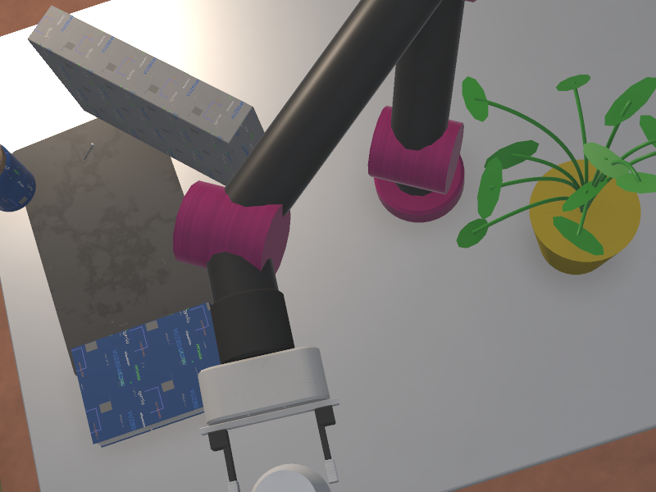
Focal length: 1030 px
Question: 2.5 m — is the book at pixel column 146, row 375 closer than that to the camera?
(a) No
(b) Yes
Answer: (b) Yes

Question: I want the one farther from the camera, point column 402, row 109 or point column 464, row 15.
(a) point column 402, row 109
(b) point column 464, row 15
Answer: (b) point column 464, row 15

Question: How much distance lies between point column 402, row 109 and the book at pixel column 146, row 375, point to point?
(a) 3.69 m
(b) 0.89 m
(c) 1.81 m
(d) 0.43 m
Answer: (d) 0.43 m

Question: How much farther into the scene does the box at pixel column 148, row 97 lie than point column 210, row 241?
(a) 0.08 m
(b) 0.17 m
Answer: (b) 0.17 m

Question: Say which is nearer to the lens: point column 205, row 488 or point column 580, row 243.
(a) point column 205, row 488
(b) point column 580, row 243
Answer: (b) point column 580, row 243

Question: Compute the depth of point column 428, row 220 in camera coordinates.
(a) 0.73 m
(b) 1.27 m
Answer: (b) 1.27 m

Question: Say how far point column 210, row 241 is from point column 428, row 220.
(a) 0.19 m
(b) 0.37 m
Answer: (b) 0.37 m

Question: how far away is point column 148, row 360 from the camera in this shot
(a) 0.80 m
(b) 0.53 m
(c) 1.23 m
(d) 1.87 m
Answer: (c) 1.23 m

